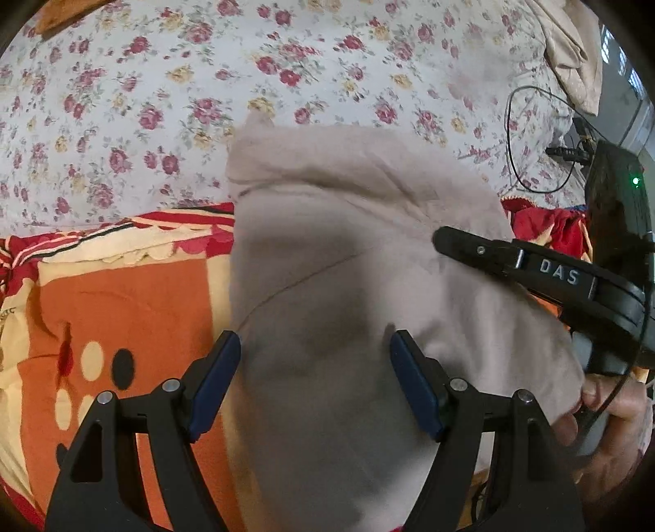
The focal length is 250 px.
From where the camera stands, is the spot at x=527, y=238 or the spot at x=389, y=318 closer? the spot at x=389, y=318
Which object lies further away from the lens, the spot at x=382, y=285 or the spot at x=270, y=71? the spot at x=270, y=71
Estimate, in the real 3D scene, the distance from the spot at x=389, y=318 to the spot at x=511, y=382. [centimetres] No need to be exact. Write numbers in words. nine centimetres
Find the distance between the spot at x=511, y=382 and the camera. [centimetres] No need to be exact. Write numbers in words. ten centimetres
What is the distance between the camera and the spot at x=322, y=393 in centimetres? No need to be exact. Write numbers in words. eleven centimetres
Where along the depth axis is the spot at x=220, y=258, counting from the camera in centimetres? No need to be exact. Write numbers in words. twenty-two centimetres
